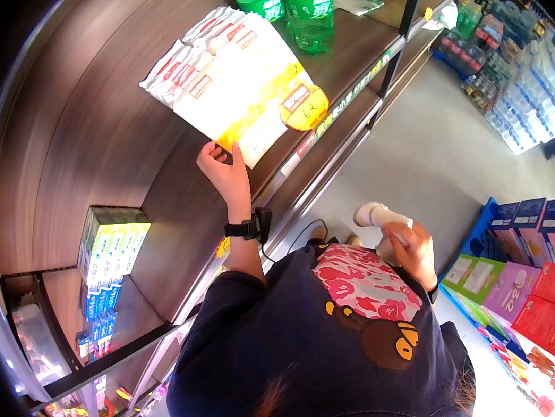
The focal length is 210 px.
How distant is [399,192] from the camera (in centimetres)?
117.2

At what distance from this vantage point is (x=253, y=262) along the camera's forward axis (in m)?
0.39

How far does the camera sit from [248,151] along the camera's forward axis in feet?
1.50

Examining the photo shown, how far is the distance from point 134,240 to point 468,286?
1.46 m

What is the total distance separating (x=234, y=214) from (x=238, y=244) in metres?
0.06

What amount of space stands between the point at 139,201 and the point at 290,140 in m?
0.48

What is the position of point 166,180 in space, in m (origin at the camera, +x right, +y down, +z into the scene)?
(-0.319, -0.084, 0.550)

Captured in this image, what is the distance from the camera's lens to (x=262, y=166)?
48.7 cm

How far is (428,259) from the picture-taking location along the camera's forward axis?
0.993 ft

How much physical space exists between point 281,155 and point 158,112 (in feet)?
1.10

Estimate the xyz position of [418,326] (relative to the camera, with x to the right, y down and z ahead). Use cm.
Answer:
(15.8, 13.3, 17.6)

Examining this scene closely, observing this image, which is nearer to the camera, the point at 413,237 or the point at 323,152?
the point at 413,237

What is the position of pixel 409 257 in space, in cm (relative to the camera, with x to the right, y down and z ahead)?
(22.8, 8.3, 31.3)

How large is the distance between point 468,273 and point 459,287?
3.74 inches

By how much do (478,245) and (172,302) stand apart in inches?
67.40

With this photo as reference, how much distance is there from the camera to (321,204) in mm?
1333

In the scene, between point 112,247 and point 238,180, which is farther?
point 112,247

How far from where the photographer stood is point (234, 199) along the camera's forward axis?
37.9 centimetres

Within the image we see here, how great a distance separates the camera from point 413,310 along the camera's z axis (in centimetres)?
19.9

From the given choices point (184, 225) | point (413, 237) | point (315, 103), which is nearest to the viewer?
point (413, 237)

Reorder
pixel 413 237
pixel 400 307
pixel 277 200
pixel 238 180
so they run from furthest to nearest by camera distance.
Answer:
pixel 277 200 > pixel 238 180 > pixel 413 237 > pixel 400 307

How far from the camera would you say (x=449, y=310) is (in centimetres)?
100.5

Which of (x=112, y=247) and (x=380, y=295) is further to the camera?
(x=112, y=247)
